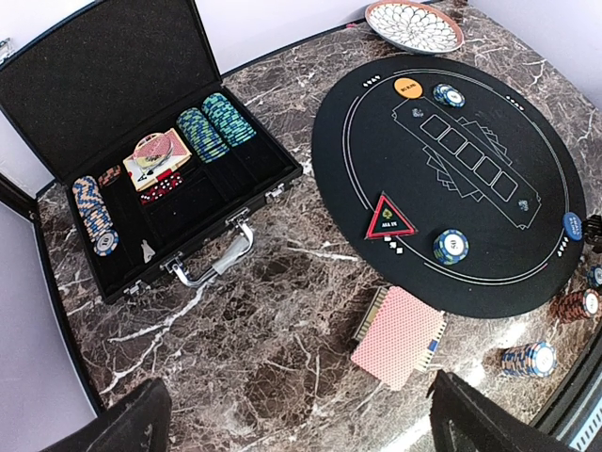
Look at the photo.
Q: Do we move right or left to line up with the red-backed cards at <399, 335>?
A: Right.
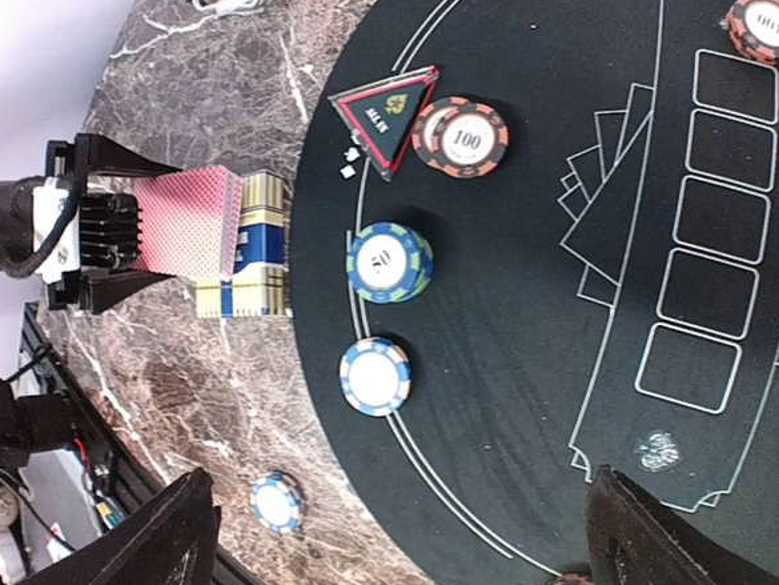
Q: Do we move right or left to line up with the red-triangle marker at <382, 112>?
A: Left.
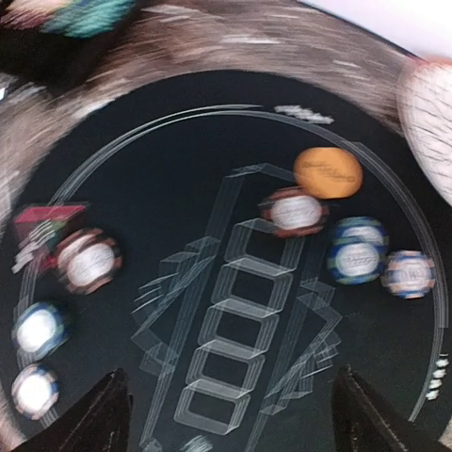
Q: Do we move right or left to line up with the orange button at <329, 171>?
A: Right.
